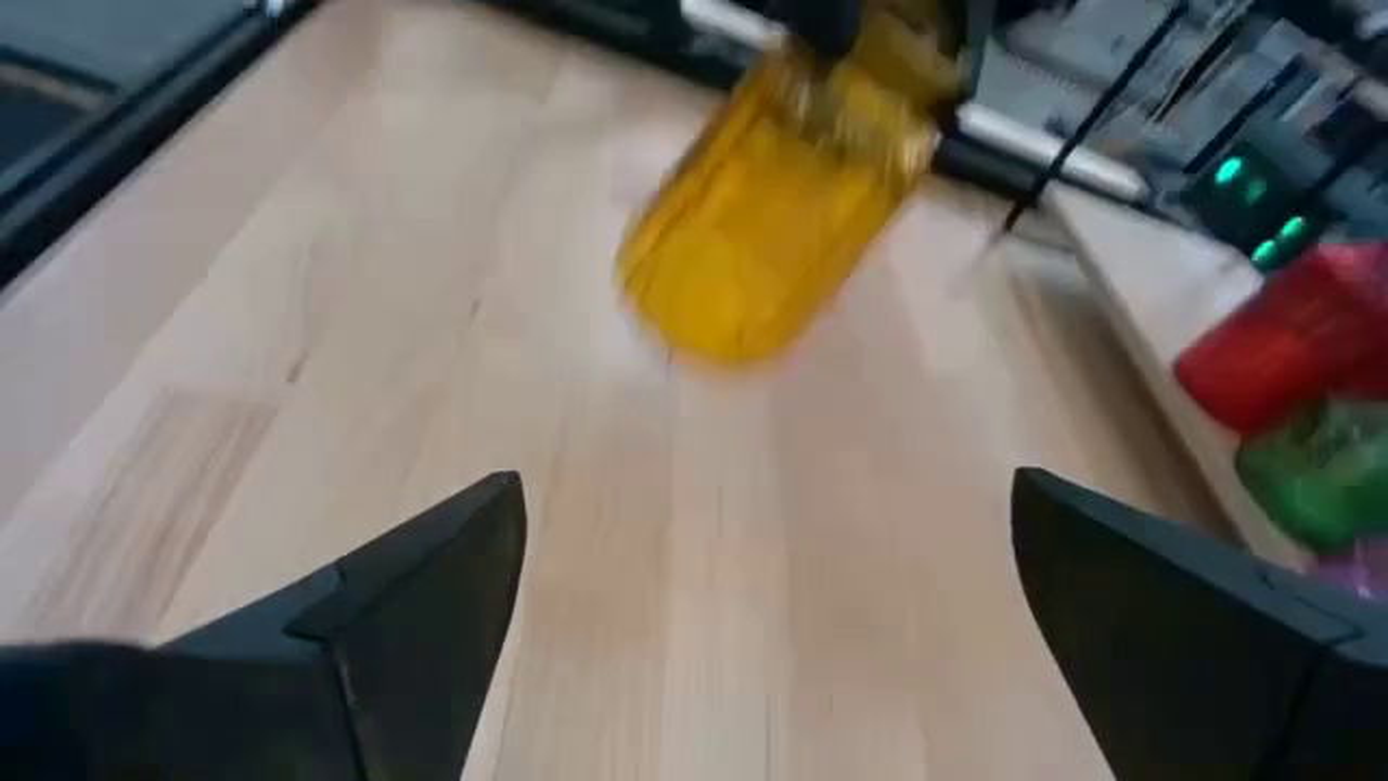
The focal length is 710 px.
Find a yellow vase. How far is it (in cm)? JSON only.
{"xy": [807, 161], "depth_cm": 18.7}
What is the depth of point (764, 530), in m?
0.275
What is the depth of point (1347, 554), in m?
0.303
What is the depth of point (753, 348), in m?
0.215
